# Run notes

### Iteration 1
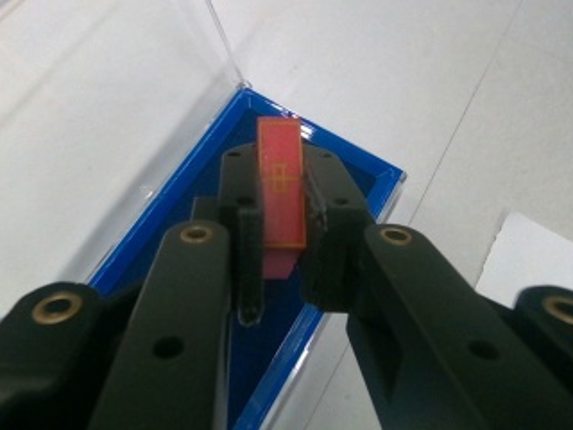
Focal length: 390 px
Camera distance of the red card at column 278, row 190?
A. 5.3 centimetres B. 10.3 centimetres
B

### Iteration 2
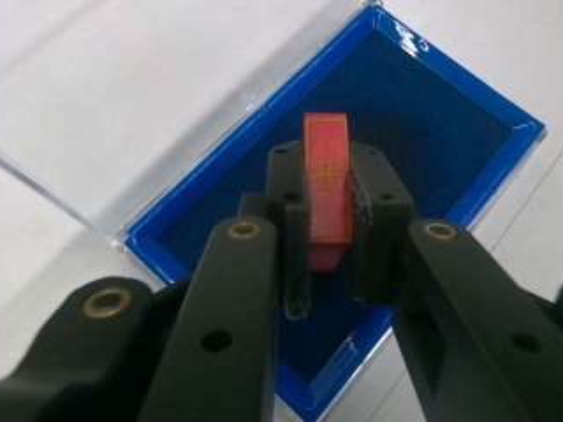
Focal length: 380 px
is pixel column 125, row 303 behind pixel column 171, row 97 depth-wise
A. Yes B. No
B
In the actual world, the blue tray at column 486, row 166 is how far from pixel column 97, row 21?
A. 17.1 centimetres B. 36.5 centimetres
A
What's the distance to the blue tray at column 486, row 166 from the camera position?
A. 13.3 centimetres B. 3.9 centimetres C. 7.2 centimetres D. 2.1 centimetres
A

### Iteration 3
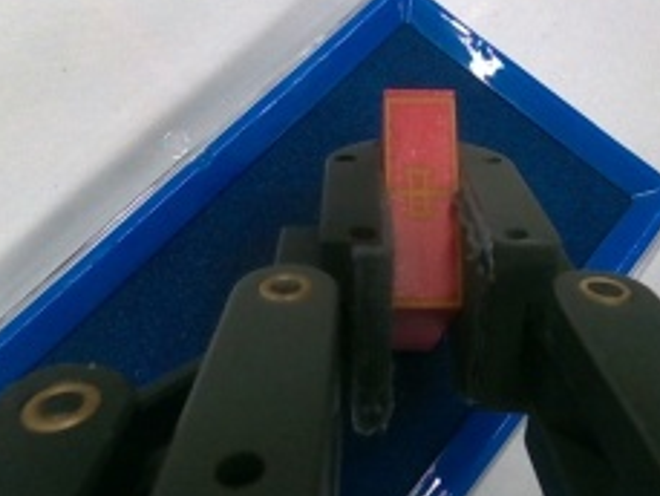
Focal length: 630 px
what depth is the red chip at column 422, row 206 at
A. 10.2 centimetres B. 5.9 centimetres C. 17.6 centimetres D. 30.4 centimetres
A
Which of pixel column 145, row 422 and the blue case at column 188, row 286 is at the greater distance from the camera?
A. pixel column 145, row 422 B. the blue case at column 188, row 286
B
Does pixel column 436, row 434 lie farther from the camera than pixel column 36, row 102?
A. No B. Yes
A
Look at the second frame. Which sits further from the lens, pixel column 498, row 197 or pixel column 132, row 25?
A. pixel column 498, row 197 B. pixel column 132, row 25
B
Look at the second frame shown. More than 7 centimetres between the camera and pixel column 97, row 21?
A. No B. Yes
B

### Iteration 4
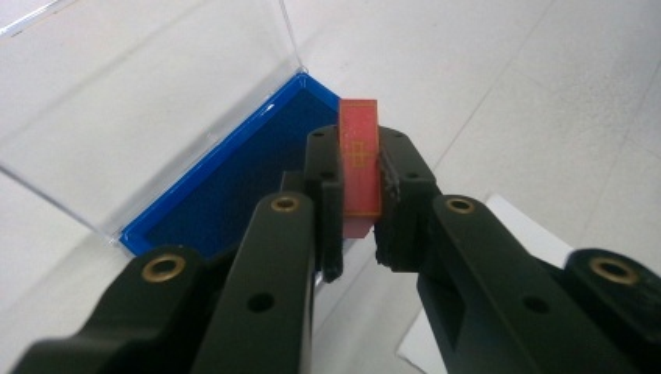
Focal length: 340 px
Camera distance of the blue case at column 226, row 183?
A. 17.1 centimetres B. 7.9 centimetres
A

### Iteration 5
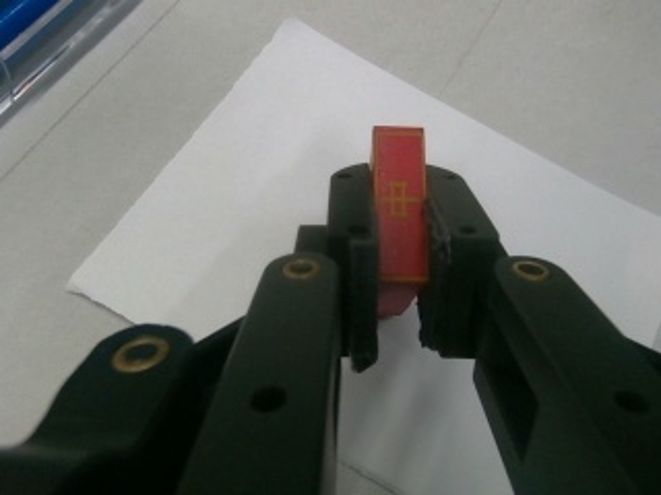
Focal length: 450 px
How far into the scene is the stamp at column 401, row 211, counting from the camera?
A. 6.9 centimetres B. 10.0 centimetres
B
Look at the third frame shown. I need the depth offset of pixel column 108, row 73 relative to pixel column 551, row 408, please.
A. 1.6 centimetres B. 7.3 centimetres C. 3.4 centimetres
B
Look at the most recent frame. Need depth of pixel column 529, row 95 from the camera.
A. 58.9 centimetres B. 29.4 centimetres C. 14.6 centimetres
C
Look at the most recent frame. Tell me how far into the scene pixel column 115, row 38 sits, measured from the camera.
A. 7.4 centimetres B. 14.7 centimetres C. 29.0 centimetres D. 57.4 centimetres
B
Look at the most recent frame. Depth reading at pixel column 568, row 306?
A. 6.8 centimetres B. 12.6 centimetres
A
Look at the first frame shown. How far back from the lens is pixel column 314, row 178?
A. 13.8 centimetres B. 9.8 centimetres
B
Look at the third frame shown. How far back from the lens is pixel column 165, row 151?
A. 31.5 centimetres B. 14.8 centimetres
B
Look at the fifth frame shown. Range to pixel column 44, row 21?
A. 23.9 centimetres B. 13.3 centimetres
B
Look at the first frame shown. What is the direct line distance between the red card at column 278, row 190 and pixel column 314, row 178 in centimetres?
1.1 centimetres
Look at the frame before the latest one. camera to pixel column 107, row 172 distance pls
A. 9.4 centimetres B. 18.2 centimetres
B
